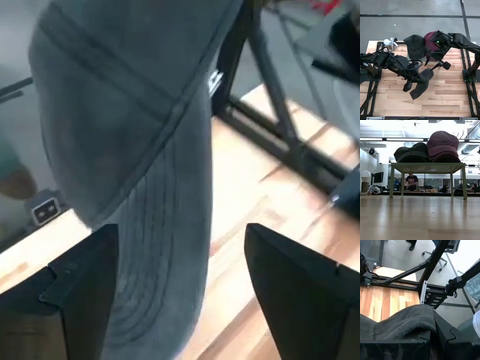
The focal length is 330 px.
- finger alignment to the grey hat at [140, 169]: Left: 17 millimeters, up: 11 millimeters
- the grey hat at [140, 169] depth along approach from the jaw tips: 36 millimeters
